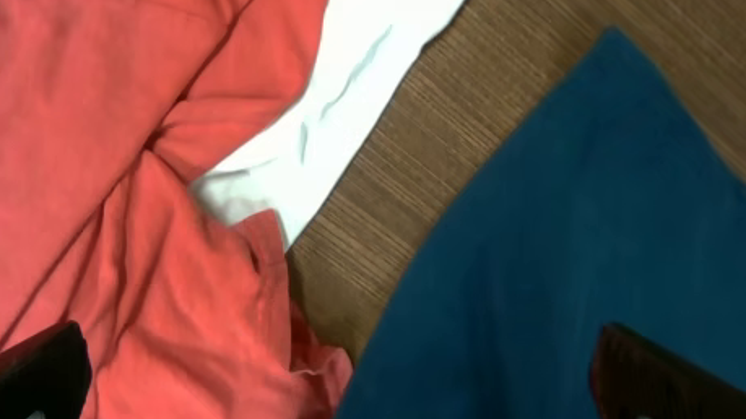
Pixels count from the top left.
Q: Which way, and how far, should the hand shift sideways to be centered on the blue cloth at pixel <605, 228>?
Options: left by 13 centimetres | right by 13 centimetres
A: right by 13 centimetres
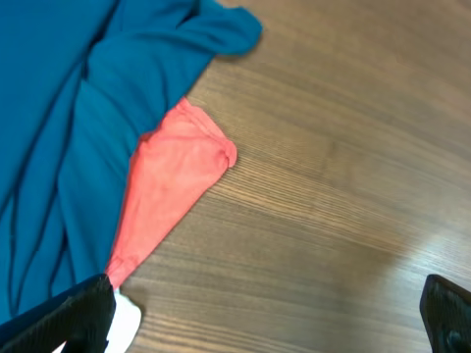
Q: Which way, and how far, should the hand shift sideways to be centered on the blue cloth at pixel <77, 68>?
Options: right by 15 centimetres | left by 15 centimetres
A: left by 15 centimetres
